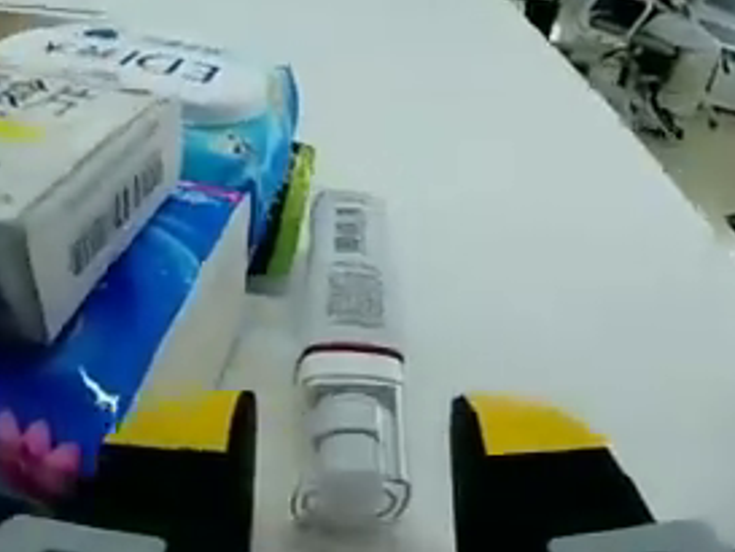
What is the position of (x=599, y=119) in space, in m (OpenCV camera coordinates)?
(0.188, -0.117, 0.417)

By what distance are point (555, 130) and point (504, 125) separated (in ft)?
0.139

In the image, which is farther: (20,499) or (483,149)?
(483,149)

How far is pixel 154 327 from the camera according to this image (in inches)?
4.28

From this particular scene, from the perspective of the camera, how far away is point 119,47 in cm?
19.2

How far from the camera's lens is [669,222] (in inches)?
12.08

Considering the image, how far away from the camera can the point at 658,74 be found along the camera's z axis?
9.419ft

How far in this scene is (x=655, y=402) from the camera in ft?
0.643

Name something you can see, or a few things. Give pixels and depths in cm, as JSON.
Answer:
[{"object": "white tube", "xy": [348, 375], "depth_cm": 14.4}, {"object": "blue soft tissue pack", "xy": [6, 348], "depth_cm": 9.2}]

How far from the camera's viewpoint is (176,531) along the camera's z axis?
71mm

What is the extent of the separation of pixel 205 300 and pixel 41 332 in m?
0.047

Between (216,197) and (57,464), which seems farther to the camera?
(216,197)

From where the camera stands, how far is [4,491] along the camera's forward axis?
89 mm

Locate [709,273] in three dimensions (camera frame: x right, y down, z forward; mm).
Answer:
(185, 9, 271)

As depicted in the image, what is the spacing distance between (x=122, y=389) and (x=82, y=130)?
5.2cm

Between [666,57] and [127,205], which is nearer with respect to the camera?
[127,205]

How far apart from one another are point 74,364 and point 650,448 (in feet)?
0.591

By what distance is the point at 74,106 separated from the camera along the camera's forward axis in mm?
109
